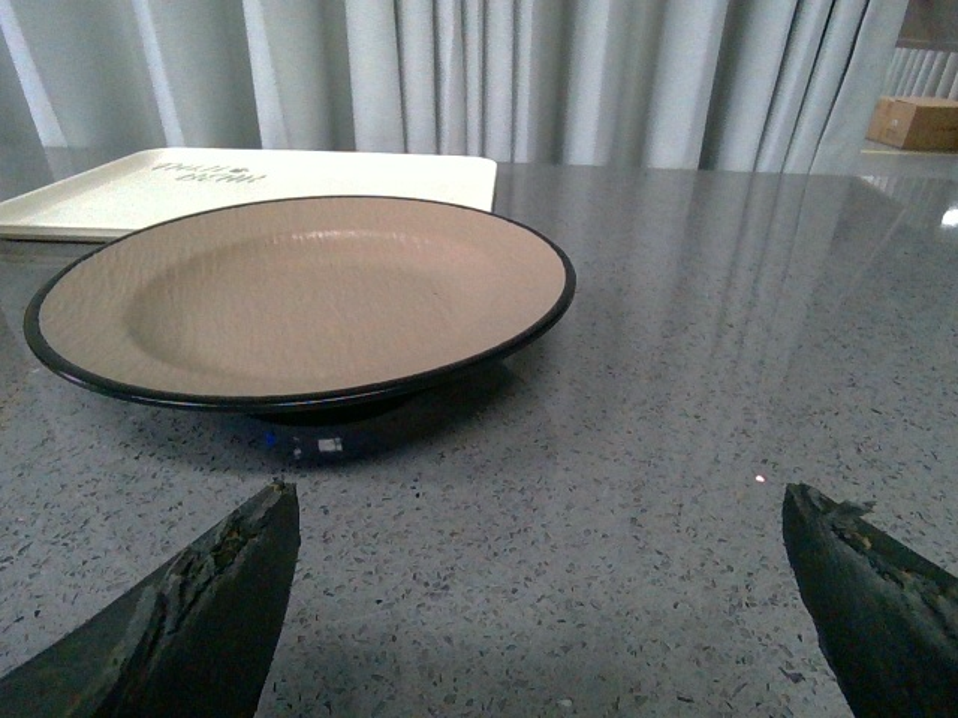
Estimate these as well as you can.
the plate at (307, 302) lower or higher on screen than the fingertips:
higher
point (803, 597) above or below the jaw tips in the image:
below
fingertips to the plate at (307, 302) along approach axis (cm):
20
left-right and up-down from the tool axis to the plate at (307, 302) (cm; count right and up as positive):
[-9, -5]
